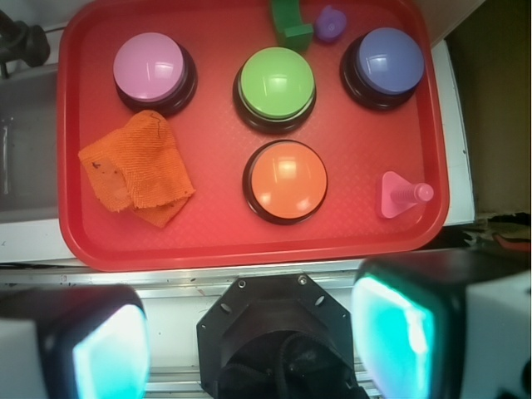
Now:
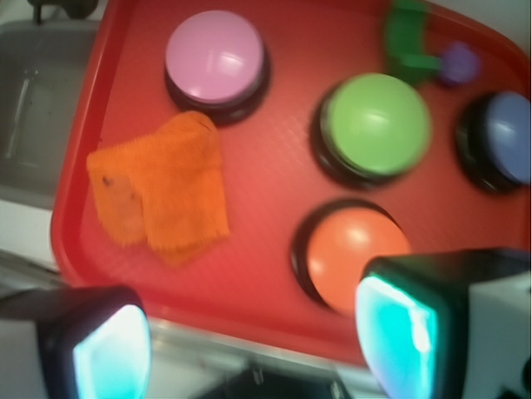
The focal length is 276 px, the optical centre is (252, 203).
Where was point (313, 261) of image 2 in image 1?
[261, 193]
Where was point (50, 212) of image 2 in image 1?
[55, 218]
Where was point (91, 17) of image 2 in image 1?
[48, 62]
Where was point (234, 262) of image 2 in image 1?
[205, 212]
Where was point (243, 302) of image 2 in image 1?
[219, 240]
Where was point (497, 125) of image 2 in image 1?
[370, 60]
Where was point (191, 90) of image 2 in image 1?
[140, 95]
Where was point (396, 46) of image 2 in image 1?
[279, 24]
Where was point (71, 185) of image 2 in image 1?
[67, 190]
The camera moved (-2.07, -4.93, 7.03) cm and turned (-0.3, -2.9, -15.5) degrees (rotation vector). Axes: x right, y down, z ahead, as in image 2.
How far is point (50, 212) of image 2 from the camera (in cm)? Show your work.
Match in image 1: (55, 218)
Lens distortion: too large to triangulate
Depth: about 22.9 cm
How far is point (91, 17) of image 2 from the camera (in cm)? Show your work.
Match in image 1: (48, 62)
Lens distortion: too large to triangulate
Depth: about 23.8 cm
